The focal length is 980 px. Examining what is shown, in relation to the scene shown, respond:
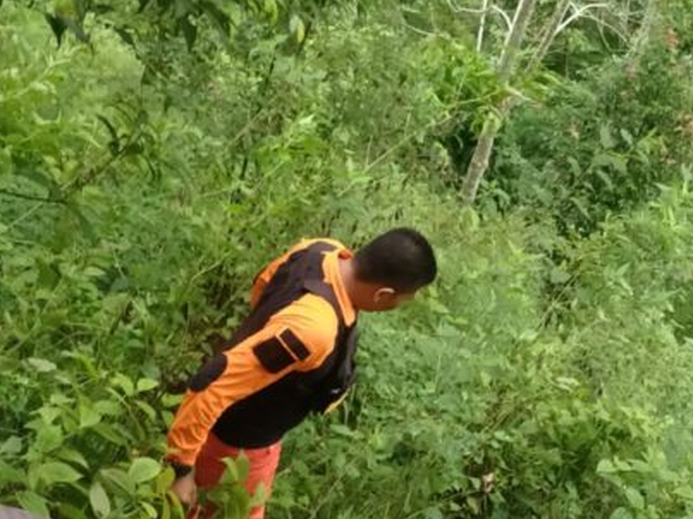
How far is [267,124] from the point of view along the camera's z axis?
5.15 m

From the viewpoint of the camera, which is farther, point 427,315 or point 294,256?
point 427,315

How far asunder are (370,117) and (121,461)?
3.13m

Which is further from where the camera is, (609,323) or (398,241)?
(609,323)

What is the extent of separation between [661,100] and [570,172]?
1.04m

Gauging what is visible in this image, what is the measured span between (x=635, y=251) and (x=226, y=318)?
3634 mm

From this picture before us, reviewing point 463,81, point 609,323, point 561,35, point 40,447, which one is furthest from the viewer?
point 561,35

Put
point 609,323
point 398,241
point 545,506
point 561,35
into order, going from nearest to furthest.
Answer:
point 398,241 < point 545,506 < point 609,323 < point 561,35

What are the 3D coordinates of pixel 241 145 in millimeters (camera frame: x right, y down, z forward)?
(-515, -567, 4945)

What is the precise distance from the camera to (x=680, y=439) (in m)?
4.40

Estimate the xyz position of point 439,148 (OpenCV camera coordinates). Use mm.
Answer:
(689, -817, 7212)

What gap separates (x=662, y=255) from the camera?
7.09 m

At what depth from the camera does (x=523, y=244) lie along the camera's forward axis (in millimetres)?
6452

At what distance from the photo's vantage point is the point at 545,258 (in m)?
6.62

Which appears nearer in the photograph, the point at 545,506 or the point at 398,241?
the point at 398,241

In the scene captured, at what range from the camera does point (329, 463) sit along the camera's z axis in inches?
149

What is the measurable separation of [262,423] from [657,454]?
63.7 inches

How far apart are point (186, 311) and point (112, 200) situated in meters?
0.61

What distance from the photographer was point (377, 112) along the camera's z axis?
587cm

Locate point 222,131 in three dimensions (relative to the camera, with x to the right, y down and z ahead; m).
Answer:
(-0.61, -0.63, 4.93)

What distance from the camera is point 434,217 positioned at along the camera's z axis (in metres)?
5.92

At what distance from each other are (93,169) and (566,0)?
6.72 meters

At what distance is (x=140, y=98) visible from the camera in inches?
130
